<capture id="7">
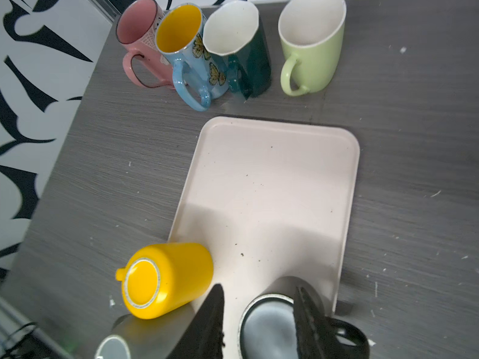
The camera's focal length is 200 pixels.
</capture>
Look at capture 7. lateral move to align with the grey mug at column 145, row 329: left: 5 inches
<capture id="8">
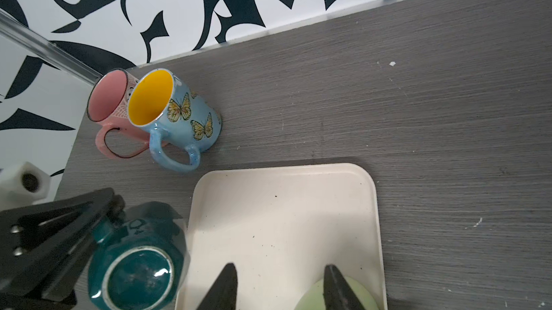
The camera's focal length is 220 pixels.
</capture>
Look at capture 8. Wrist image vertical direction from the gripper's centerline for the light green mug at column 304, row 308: down
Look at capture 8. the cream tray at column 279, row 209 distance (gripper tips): 9 inches
